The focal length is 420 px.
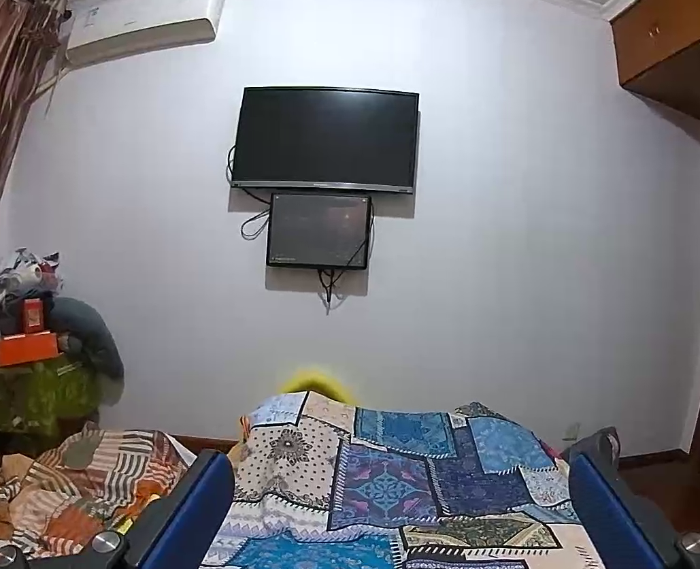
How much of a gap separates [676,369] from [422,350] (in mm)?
1456

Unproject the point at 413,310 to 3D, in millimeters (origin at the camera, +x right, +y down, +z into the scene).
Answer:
(263, 107, 1709)

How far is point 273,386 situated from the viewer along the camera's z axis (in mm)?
1715

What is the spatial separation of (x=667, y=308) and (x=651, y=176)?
70.0 centimetres

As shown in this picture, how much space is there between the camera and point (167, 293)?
1.70 m

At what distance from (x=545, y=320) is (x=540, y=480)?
42.62 inches

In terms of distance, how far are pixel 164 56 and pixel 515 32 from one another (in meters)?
1.68

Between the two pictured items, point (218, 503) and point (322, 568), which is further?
point (322, 568)

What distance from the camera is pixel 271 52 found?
1677mm

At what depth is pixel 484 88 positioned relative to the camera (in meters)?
1.68

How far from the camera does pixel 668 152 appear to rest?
1.69 metres

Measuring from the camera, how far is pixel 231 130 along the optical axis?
5.536 feet

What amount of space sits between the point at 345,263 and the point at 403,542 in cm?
120.6

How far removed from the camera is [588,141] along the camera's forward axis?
168.6cm

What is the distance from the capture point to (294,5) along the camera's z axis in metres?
1.67

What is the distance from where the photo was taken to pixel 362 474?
79.7 centimetres

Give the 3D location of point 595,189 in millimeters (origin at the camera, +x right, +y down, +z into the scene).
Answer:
(1130, -483, 1692)

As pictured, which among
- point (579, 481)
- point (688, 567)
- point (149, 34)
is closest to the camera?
point (688, 567)

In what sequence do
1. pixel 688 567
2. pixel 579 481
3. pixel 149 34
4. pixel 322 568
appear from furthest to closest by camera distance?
pixel 149 34 > pixel 322 568 > pixel 579 481 > pixel 688 567

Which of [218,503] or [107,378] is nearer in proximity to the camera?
[218,503]

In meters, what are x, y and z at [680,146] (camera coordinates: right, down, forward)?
(1.767, -0.844, 1.686)

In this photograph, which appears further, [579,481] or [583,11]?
[583,11]

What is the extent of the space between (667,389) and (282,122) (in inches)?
91.08
